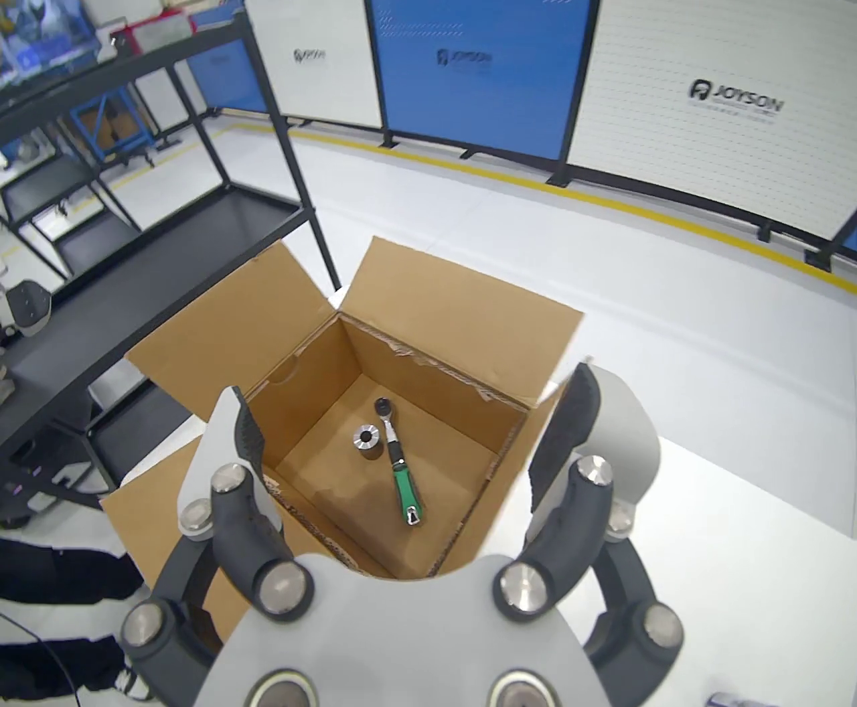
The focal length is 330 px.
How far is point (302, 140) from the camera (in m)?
2.955
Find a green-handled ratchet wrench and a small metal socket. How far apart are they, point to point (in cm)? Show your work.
Green-handled ratchet wrench: pixel (398, 464), depth ≈ 45.8 cm
Small metal socket: pixel (367, 436), depth ≈ 46.9 cm
Offset across the image ≈ 5.7 cm
Depth offset = 46.9 - 45.8 = 1.1 cm
Distance = sqrt(offset across the image^2 + depth offset^2) = sqrt(5.7^2 + 1.1^2) = 5.8 cm
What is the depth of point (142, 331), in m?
0.571
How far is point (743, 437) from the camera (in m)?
1.032
